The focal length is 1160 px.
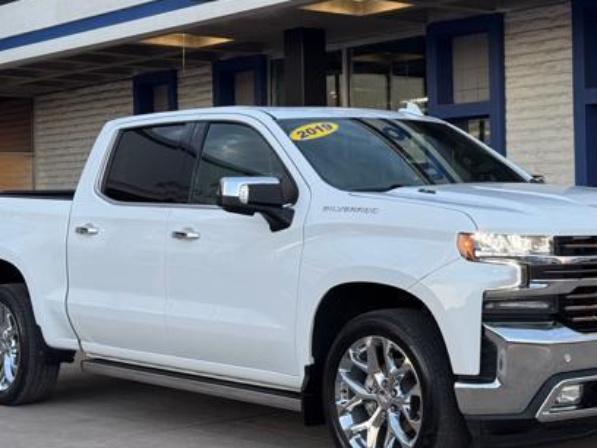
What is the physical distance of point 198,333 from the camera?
6974mm

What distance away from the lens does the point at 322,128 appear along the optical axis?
275 inches

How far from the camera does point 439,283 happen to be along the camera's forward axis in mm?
5636

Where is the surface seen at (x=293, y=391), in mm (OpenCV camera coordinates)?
(-28, 936, 6541)

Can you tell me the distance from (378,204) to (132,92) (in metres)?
12.3

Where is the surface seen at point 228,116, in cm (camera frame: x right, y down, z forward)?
(-43, -67, 727)

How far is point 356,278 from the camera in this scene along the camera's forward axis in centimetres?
606

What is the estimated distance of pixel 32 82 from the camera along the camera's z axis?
18.8 meters

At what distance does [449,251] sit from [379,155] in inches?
53.0

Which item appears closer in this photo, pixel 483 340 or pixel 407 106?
pixel 483 340

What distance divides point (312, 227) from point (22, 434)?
273 cm

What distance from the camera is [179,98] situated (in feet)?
55.6

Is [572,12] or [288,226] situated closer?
[288,226]

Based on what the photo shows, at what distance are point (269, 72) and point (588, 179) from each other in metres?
5.38

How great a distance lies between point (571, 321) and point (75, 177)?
14.7m

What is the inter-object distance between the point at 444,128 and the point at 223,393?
228cm

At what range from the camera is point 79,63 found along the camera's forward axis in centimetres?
1653

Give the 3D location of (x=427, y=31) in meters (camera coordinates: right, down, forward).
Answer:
(1.44, -2.14, 12.84)

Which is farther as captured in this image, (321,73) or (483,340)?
(321,73)

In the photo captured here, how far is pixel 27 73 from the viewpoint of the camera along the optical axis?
699 inches

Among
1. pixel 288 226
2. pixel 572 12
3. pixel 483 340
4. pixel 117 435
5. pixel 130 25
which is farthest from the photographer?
pixel 130 25

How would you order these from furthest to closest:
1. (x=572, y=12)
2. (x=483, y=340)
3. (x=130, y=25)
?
(x=130, y=25)
(x=572, y=12)
(x=483, y=340)

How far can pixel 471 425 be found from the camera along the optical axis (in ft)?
18.2
